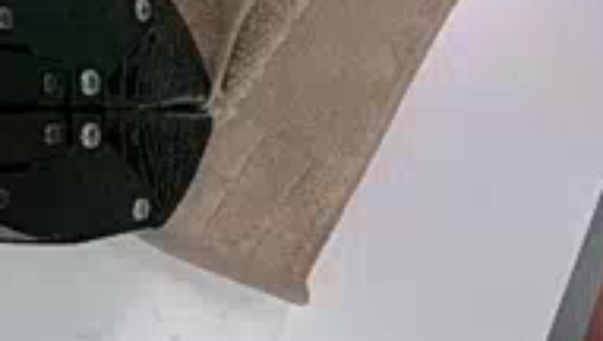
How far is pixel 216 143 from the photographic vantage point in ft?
1.017

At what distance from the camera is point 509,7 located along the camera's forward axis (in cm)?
41.3

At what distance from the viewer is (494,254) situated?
0.439 m

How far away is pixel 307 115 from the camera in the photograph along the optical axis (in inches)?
13.03

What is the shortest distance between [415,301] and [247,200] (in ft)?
0.438

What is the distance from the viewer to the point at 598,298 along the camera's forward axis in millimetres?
2042

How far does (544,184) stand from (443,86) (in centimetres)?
12.5

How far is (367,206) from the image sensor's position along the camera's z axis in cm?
37.1

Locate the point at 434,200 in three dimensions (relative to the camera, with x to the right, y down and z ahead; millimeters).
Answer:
(78, 18, 399)

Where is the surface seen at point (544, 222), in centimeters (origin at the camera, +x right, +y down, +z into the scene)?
(17.0, 3.7, 46.4)

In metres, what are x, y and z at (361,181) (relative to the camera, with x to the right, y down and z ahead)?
(0.032, 0.005, 0.360)

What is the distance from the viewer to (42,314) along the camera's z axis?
0.286 metres

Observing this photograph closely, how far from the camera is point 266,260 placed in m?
0.335

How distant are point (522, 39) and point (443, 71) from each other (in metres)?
0.076

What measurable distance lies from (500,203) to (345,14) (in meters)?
0.178

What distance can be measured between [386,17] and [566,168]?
0.684 ft

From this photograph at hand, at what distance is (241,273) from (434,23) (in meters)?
0.166

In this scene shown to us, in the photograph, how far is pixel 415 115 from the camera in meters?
0.380
